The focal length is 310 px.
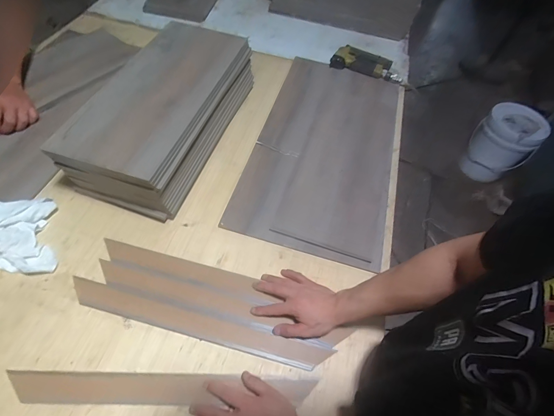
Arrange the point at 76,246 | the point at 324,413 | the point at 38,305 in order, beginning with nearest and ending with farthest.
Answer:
the point at 324,413
the point at 38,305
the point at 76,246

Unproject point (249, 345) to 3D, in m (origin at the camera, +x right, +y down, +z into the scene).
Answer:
(-0.051, 0.251, 0.569)

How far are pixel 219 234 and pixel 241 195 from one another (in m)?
0.11

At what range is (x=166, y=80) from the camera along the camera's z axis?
29.03 inches

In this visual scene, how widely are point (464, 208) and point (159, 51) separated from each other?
183.1 cm

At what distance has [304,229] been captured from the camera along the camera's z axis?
714 mm

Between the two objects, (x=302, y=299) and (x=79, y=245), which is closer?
(x=302, y=299)

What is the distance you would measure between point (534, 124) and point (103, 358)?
2317mm

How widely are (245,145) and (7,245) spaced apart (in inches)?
22.42

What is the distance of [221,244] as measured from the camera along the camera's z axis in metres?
0.69

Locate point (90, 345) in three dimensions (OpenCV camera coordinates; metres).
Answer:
(-0.333, 0.246, 0.554)

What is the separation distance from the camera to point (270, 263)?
668 millimetres

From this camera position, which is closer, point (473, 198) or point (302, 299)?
point (302, 299)

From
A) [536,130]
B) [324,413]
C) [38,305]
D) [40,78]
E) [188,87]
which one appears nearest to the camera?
[324,413]

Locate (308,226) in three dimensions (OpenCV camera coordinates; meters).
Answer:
(0.074, 0.044, 0.721)

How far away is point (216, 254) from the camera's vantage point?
67.0cm

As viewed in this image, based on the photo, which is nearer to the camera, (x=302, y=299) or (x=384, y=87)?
(x=302, y=299)

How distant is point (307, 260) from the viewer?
682mm

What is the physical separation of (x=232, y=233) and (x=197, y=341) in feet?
0.76

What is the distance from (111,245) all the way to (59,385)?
0.26m

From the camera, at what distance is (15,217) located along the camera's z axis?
63.7 cm

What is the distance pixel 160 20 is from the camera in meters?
1.28

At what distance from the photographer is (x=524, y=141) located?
1.81 meters
